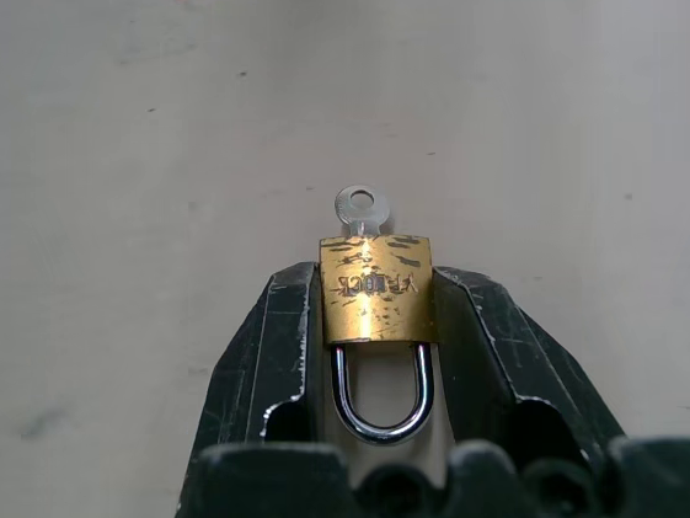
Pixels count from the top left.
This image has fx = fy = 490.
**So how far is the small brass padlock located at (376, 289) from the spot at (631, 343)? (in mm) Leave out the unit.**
61

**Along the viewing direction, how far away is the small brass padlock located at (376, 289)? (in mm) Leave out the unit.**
97

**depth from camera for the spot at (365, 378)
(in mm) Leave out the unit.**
100

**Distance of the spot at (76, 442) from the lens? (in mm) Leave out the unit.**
95

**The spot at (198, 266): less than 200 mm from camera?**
yep

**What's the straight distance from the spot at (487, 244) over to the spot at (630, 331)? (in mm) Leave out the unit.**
37

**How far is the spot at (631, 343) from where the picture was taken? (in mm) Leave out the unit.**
109

